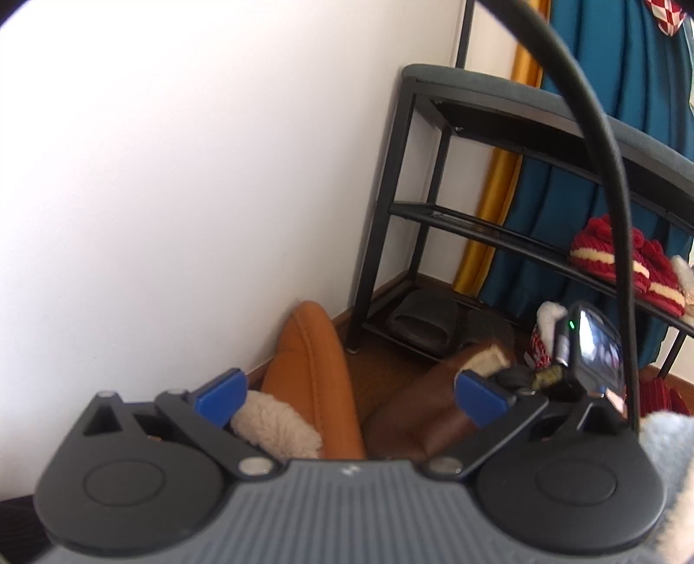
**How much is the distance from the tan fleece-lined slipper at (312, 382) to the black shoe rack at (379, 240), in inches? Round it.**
11 inches

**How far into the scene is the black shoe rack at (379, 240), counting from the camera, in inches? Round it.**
19 inches

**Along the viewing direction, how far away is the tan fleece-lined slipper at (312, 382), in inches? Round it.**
11 inches

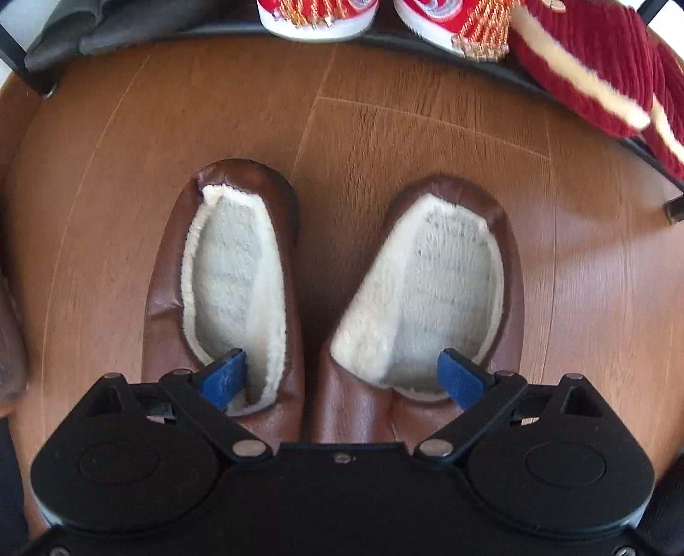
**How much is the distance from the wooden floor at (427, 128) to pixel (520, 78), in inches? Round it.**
3 inches

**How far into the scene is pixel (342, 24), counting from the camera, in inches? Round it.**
5 inches

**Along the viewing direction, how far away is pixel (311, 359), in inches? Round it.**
7 inches

